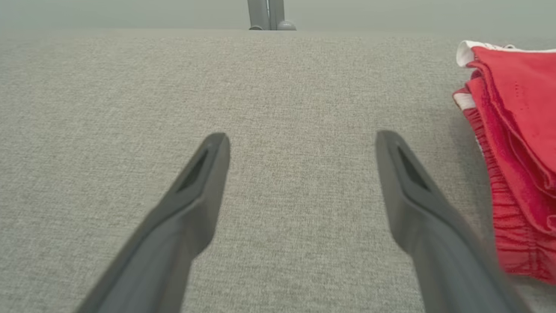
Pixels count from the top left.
1. Pick the farther one: the point at column 386, row 308 or the point at column 390, row 58.
point at column 390, row 58
2. how far away is the point at column 319, row 144 from the camera in this shot
[m]
0.251
3. Do you think the point at column 11, row 128 or the point at column 403, row 310 is closer to the camera?
point at column 403, row 310
4. So how far away from us is the point at column 58, row 311 in this picture (m)?
0.187
5. Range to the point at column 522, row 206 (m)?
0.155
6. Give an estimate of the distance between the point at column 319, row 144 and the point at column 403, row 310. [m]
0.112
